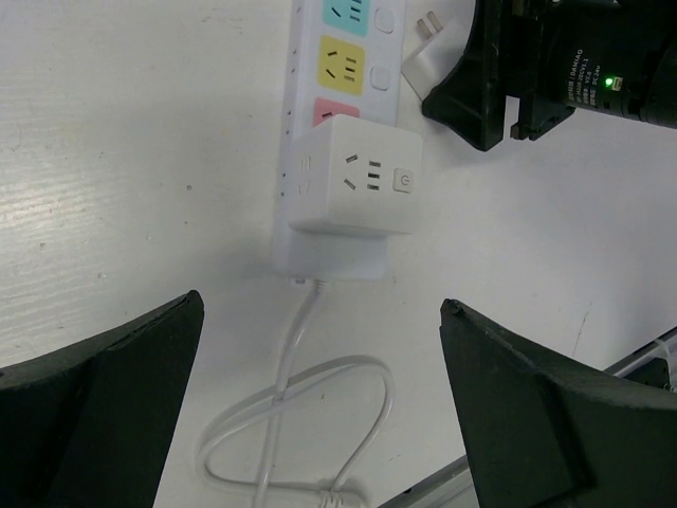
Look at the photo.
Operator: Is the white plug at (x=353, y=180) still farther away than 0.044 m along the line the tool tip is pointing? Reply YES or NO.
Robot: YES
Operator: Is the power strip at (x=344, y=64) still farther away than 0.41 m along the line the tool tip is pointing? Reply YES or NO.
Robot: NO
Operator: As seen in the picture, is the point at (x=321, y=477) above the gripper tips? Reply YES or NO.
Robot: NO
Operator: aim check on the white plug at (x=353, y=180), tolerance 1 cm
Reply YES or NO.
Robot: NO
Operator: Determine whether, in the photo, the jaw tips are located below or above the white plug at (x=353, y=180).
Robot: below
